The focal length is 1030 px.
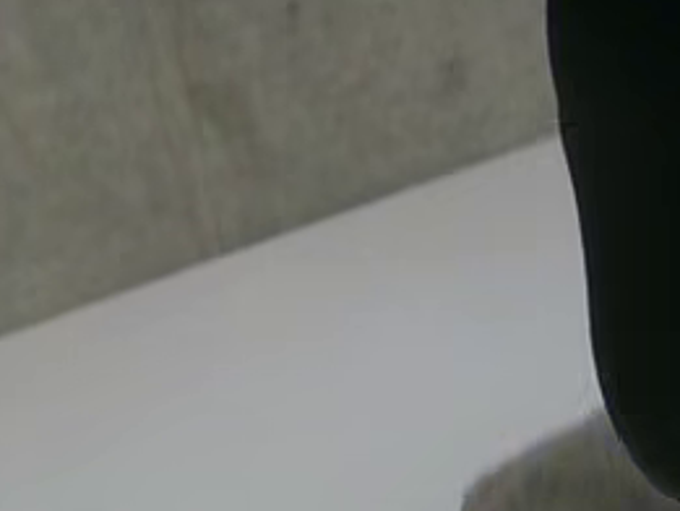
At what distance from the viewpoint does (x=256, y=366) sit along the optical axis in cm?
53.4

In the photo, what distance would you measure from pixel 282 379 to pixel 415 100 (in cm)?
32.2

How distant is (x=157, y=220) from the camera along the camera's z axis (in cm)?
70.2

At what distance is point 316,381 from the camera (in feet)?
1.648

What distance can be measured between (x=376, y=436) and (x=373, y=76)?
1.228 ft

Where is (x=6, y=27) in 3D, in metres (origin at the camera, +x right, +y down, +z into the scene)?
(-0.210, -0.144, 0.630)

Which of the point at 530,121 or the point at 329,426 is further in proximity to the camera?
the point at 530,121

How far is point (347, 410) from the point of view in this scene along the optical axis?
0.466 meters

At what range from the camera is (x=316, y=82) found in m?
0.733

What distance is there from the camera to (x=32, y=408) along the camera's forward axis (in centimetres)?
54.4

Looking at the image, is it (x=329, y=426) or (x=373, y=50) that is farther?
(x=373, y=50)

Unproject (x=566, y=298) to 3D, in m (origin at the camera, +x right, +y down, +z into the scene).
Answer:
(0.112, 0.022, 0.530)

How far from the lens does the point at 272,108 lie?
2.369 feet

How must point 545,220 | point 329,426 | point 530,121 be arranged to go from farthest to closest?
point 530,121 → point 545,220 → point 329,426

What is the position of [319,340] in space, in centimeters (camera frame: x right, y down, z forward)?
(-1.2, 4.6, 55.0)

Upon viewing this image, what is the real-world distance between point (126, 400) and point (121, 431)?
0.122 feet

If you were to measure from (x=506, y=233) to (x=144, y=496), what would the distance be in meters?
0.302

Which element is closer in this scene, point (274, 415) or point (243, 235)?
point (274, 415)

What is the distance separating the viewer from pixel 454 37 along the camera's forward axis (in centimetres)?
77.3

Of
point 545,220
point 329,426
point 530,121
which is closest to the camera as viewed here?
point 329,426

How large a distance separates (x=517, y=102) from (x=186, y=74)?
0.873 ft

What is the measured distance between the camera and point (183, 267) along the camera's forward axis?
0.716 m

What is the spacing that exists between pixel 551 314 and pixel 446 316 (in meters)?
0.054
